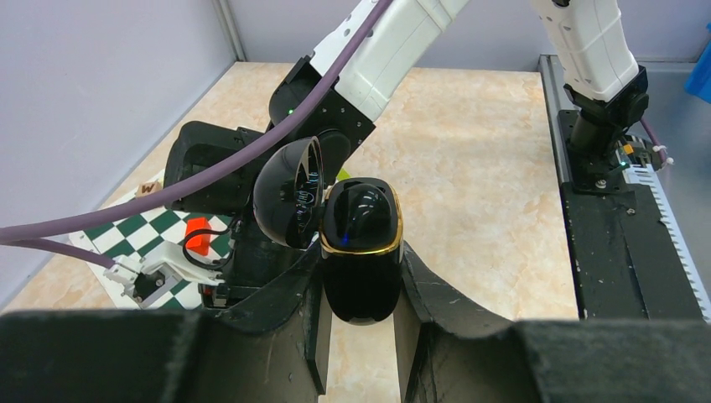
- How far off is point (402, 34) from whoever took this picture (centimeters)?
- About 27.0 cm from the camera.
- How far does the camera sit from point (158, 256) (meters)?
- The depth is 0.293 m.
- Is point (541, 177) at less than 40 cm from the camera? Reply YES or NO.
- NO
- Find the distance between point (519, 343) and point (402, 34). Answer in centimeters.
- approx 27.4 cm
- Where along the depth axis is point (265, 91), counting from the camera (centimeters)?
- Point (265, 91) sits about 79.1 cm away.
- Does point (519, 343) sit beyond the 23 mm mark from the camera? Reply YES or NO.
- YES
